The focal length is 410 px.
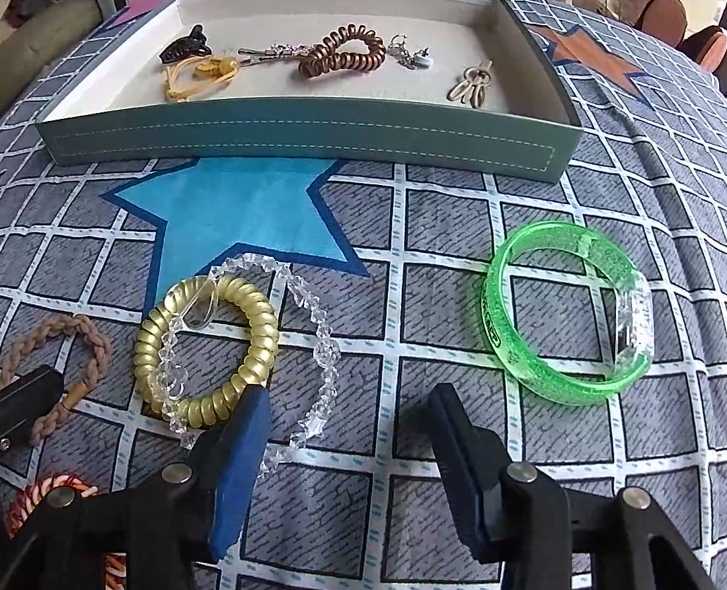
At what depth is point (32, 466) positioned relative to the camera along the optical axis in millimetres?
104

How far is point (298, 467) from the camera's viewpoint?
0.377 feet

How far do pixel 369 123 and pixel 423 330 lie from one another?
0.298 ft

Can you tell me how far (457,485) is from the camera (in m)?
0.077

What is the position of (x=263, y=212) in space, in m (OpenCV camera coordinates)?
(-0.042, -0.035, 0.167)

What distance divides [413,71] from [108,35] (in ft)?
1.147

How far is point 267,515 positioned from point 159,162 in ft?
0.576

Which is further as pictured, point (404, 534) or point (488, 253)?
point (488, 253)

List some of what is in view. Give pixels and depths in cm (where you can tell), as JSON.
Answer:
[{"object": "orange coil tie", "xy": [30, 500]}, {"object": "grey grid cloth", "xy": [687, 238], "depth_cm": 16.7}, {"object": "blue star", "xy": [232, 212], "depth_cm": 16.7}, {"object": "braided brown bracelet", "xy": [53, 352]}, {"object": "green bangle", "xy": [566, 312]}, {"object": "teal tray", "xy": [304, 140], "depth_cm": 17.5}]

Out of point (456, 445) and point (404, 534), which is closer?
point (456, 445)

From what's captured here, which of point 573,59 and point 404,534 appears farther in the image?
point 573,59

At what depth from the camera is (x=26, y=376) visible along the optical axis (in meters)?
0.104

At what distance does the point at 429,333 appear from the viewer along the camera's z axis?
140mm

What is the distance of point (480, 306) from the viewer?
14.7cm

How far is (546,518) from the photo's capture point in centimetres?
5.7

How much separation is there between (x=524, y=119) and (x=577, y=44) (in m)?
0.257

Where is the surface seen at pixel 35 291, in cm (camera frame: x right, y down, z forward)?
(-15.2, -0.1, 14.3)

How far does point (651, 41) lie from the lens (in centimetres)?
34.6
